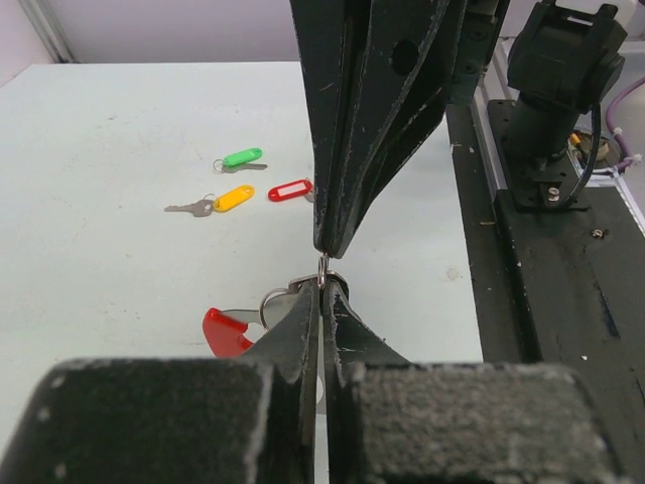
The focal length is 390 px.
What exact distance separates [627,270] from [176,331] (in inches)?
15.10

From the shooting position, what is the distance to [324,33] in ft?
0.38

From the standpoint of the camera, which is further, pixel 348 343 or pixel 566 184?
pixel 566 184

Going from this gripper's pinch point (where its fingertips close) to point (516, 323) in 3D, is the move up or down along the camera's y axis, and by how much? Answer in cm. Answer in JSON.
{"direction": "down", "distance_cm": 4.6}

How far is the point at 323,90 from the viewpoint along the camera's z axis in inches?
4.99

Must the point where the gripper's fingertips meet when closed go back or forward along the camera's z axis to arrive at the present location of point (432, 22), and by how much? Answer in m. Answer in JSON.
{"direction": "back", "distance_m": 0.046}

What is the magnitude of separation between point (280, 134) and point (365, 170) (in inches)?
15.34

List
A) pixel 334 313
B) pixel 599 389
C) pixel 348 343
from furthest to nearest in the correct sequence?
1. pixel 599 389
2. pixel 334 313
3. pixel 348 343

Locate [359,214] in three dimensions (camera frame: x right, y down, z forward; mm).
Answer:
(13, -12, 158)

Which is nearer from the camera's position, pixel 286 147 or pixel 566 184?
pixel 566 184

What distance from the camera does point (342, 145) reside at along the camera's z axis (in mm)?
136

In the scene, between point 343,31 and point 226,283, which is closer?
point 343,31

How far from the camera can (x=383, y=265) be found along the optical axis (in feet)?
1.18

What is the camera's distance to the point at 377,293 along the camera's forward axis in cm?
34.0

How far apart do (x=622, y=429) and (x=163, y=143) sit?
1.766 ft

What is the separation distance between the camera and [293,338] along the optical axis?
0.09 meters

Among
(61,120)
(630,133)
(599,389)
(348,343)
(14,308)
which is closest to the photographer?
(348,343)

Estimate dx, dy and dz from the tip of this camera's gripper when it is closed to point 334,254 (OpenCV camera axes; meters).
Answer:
(0.005, -0.014, 0.009)

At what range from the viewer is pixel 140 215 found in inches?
16.59

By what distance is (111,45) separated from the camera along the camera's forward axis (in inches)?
28.77

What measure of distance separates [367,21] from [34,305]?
0.38 metres

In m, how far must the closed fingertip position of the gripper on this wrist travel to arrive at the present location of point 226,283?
0.22

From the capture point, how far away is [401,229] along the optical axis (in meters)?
0.39

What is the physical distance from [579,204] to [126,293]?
438 mm

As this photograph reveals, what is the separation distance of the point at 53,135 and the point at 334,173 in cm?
56.1

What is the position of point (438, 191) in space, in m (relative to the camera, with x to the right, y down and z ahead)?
(0.120, -0.057, 0.419)

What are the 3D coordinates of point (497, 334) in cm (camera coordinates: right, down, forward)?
(13.7, 7.1, 31.3)
